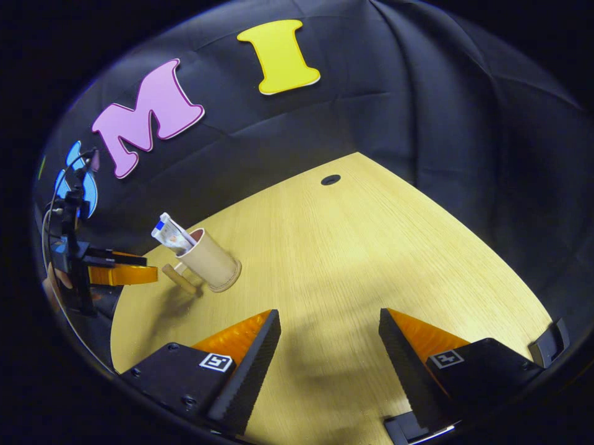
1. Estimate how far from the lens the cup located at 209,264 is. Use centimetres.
About 31.9 cm.
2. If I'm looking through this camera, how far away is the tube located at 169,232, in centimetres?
Maybe 28.5 cm.
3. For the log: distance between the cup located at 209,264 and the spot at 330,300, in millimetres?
215 mm
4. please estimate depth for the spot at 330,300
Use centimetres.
23.7 cm.
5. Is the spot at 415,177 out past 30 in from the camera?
nope
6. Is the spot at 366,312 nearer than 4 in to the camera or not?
nope
